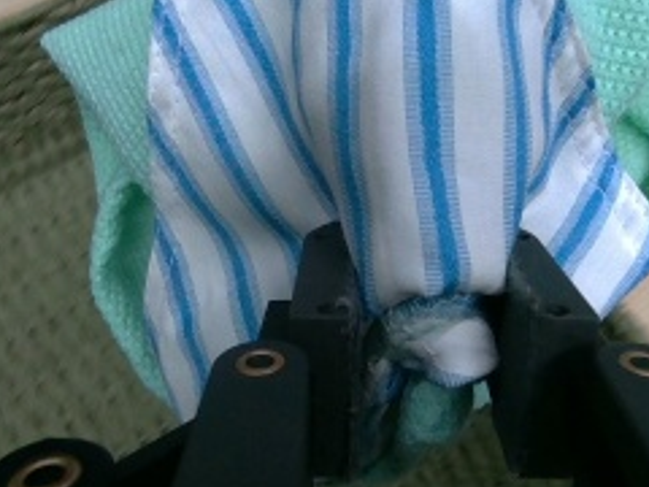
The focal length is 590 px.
What's the depth to point [515, 96]? A rough figure will do.

about 8 centimeters

Estimate how far from the lens point [193, 128] is. A rough figure will do.

about 10 centimeters

What's the 3D distance point [390, 288] to point [209, 136]? A rough figure will do.

about 4 centimeters

Which is the far one, point [196, 252] or point [563, 450]?

point [196, 252]

Report the depth value at point [209, 136]. A rough figure will do.

about 10 centimeters

distance camera point [390, 288]
A rough figure will do.

about 9 centimeters

